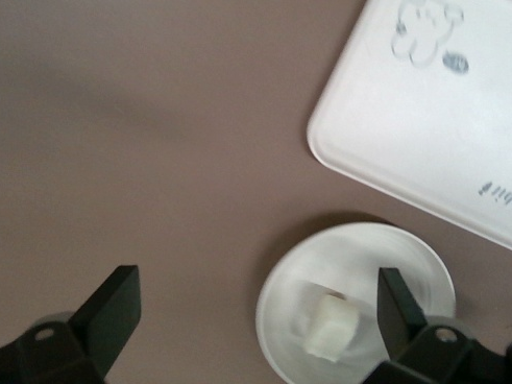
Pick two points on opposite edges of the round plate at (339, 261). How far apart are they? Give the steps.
True size ≈ 19.5 cm
Opposite edges: (266, 357), (425, 245)
Size in pixels = √((425 - 266)² + (357 - 245)²) = 194 px
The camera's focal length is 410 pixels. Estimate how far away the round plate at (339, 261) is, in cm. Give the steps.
Depth = focal length × true size / size in pixels = 410 × 19.5 / 194 = 41.2 cm
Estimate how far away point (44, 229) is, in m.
0.385
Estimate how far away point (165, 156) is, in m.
0.379
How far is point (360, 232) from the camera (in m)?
0.393
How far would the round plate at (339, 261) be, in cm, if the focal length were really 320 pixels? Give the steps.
Depth = focal length × true size / size in pixels = 320 × 19.5 / 194 = 32.2 cm
